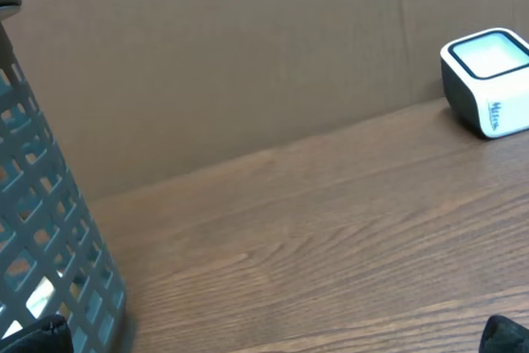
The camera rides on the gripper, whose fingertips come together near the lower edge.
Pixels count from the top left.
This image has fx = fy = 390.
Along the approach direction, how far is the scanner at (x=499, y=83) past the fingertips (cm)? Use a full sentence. Along the tool axis, the scanner at (x=499, y=83) sits beyond the tool tip by 36.6 cm.
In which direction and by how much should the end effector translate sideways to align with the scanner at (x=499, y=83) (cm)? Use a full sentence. Measured left/right from the fingertips, the scanner at (x=499, y=83) sits 25.1 cm right.
